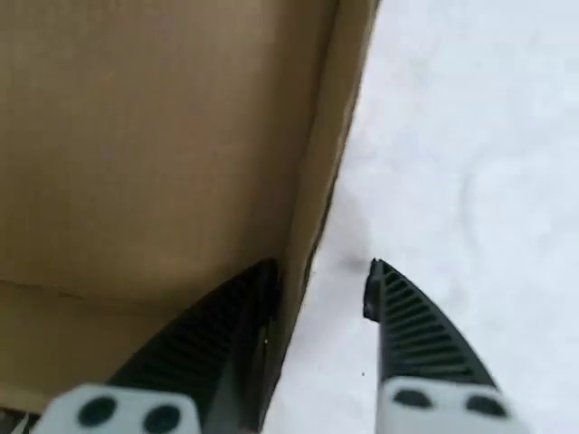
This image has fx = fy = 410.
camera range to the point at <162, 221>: 12.6 cm
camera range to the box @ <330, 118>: 10.0 cm
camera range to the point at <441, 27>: 10.7 cm
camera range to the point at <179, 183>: 12.2 cm
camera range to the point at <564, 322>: 13.3 cm
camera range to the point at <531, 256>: 12.6 cm
